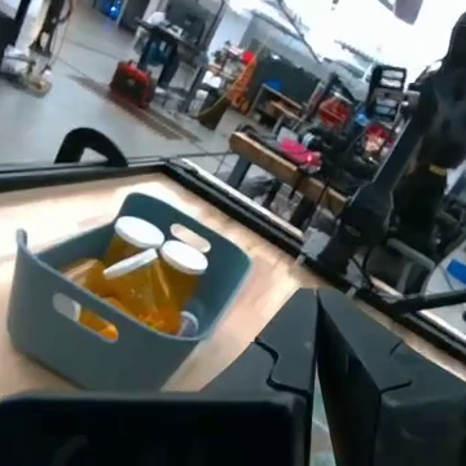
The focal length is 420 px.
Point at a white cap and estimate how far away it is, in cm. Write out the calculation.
Location: (181, 256)
Endpoints: (163, 245), (204, 269)
Apparent size = √((204 − 163)² + (269 − 245)²) = 48 px
Physical size ≈ 4.3 cm
Distance from the camera = focal length × physical size / apparent size = 420 × 4.3 / 48 = 37.6 cm
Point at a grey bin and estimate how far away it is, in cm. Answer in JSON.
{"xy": [130, 363], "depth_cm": 27.8}
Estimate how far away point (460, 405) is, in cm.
3.8
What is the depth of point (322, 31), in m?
4.956
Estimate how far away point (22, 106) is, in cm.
320.8
